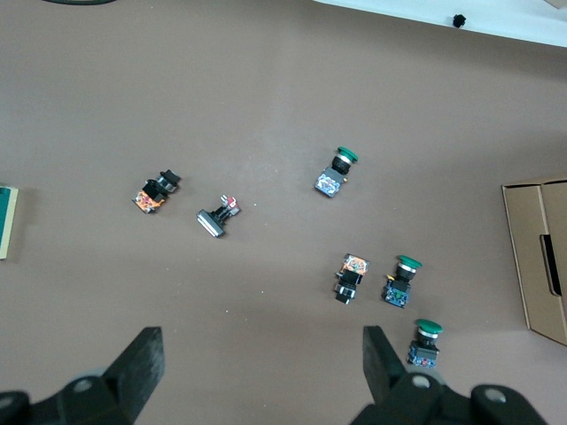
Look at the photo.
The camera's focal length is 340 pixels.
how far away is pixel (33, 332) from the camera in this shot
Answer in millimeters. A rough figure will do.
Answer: About 579 millimeters from the camera.
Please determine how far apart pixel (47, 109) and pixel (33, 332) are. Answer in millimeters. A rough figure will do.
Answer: I get 382 millimeters.
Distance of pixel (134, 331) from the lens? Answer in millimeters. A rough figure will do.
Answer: Estimated at 575 millimeters.
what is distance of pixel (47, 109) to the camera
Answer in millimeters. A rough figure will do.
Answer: Roughly 579 millimeters from the viewpoint.
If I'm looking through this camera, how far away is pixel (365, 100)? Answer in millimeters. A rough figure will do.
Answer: 569 millimeters or so.
